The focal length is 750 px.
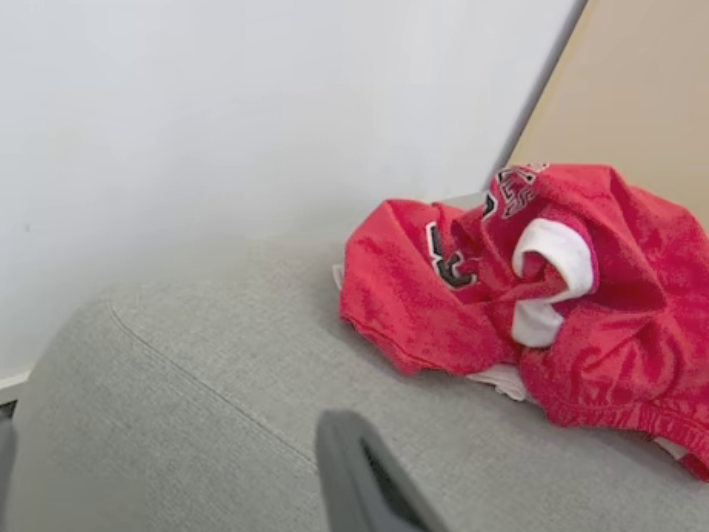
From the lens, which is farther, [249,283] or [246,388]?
[249,283]

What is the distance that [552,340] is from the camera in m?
0.476

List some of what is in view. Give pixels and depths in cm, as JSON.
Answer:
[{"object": "clothing", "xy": [545, 280], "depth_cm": 47.8}]

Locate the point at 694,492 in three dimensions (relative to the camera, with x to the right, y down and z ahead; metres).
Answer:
(0.191, 0.132, 0.476)

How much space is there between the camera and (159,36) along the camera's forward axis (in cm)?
74.3

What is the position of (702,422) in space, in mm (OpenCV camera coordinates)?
(190, 90, 473)

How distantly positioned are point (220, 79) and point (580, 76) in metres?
1.005

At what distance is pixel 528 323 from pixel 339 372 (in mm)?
111

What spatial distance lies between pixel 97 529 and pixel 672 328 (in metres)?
0.361

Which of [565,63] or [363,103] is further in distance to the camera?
[565,63]

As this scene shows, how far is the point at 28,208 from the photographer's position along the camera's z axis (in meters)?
0.690

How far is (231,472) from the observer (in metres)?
0.422

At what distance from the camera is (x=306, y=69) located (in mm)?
996

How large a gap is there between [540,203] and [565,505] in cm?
17.2

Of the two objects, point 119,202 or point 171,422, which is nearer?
point 171,422

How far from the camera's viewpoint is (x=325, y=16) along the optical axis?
3.201ft

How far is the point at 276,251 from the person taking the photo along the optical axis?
1.958 ft

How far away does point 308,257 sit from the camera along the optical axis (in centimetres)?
60.3
